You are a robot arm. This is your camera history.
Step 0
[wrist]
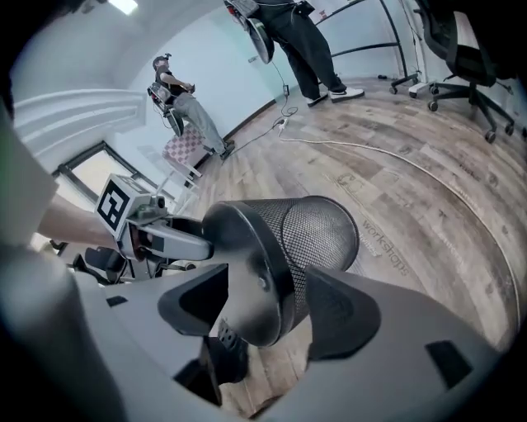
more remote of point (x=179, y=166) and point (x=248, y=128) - Point (x=248, y=128)
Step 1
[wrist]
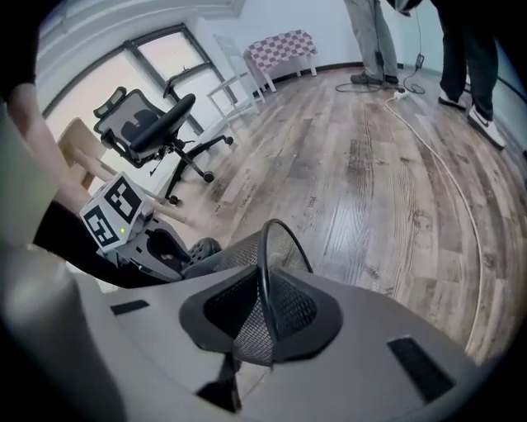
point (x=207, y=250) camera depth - 15 inches
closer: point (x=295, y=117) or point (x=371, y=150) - Point (x=371, y=150)
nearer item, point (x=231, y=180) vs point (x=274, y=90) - Point (x=231, y=180)
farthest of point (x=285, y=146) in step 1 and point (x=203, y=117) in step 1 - Point (x=203, y=117) in step 1
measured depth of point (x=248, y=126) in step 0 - 81 inches
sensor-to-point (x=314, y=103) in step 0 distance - 39 inches
